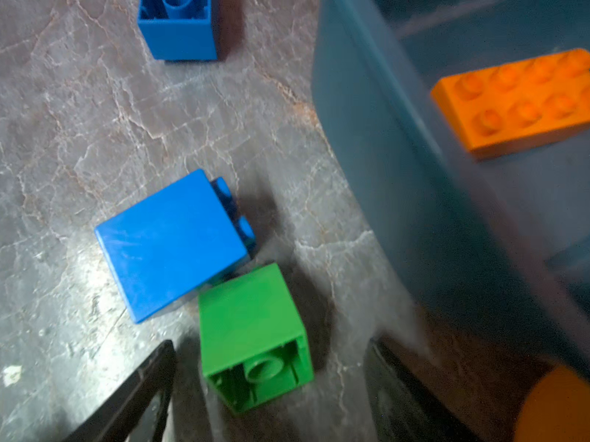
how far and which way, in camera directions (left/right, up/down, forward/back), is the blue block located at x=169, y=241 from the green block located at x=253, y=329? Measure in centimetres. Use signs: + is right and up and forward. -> [-2.6, 2.5, 0.1]
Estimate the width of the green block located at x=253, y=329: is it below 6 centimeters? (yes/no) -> yes
